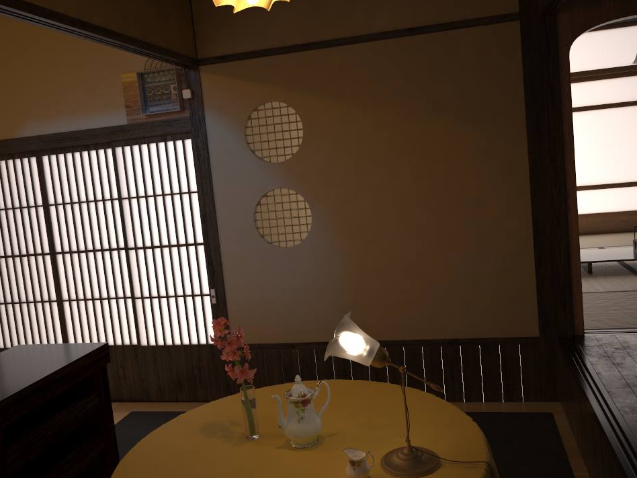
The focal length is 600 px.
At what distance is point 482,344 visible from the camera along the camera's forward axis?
3.95m

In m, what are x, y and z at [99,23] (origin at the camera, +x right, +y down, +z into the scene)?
(-1.12, -1.10, 3.03)

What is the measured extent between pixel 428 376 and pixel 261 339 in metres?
1.20

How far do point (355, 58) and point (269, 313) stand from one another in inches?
73.3

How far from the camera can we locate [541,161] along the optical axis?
3699 mm

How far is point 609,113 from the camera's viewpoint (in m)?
11.2

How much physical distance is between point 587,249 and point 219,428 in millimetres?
5473

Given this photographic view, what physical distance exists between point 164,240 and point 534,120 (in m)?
4.02

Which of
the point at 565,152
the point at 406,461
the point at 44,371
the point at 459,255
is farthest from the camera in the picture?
the point at 459,255

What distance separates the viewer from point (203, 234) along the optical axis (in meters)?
4.33

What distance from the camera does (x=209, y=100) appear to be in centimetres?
416

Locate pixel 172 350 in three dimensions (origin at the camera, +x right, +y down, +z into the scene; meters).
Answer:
(-1.10, 0.84, 4.53)

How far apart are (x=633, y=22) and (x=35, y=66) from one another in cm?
670

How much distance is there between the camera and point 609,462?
2512 millimetres

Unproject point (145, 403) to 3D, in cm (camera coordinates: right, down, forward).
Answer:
(-132, 125, 461)

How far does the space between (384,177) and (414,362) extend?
4.17ft

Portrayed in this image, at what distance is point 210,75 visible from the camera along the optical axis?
413 centimetres

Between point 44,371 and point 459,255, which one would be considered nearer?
point 44,371

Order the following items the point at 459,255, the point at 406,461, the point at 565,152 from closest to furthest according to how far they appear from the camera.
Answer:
the point at 406,461 < the point at 565,152 < the point at 459,255

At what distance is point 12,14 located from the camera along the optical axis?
2528mm

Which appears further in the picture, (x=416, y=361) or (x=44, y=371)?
(x=416, y=361)

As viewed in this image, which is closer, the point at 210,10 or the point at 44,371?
the point at 44,371

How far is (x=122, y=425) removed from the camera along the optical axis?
424 centimetres
